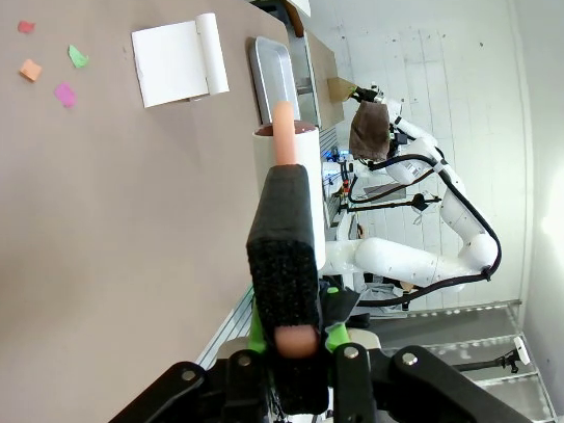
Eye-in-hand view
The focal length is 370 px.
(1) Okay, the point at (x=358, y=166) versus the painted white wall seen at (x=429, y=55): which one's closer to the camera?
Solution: the point at (x=358, y=166)
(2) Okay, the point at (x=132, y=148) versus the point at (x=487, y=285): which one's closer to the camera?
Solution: the point at (x=132, y=148)
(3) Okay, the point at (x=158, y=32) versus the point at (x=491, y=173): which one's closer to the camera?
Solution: the point at (x=158, y=32)
